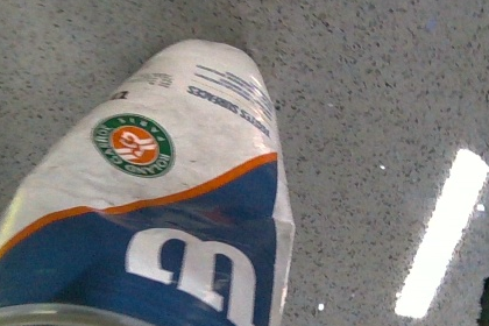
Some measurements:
How far off is the can near (155, 299) from the hand's fingertips?
roughly 0.031m
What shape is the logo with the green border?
The logo is round.
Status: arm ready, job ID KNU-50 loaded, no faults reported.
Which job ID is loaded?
The loaded job ID is KNU-50.
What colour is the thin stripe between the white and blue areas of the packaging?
The thin stripe is orange.
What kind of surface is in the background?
A shiny, speckled grey floor
